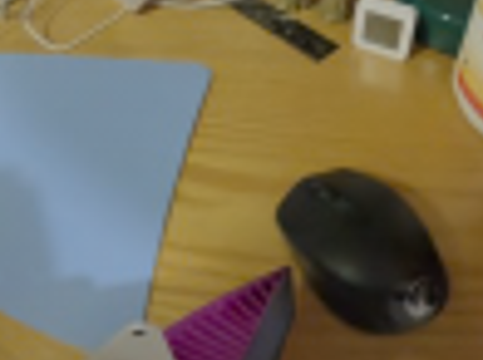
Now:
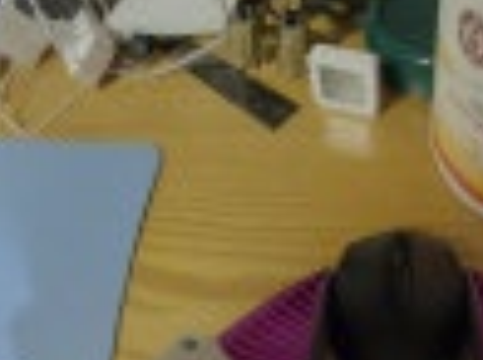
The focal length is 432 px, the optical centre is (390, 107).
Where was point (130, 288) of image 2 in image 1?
[180, 185]
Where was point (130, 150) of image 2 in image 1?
[178, 67]
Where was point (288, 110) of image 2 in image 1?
[328, 48]
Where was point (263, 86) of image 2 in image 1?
[304, 26]
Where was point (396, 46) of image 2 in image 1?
[426, 5]
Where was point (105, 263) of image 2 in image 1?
[153, 162]
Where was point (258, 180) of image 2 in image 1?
[305, 99]
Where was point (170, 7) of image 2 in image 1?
out of view
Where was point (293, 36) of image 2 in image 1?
out of view
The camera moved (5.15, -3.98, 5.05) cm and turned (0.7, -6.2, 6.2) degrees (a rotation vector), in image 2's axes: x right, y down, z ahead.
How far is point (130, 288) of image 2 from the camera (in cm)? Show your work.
Match in image 1: (180, 185)
Lens distortion: too large to triangulate
Depth ~ 19.2 cm
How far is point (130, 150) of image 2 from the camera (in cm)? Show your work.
Match in image 1: (178, 67)
Lens distortion: too large to triangulate
Depth ~ 25.6 cm
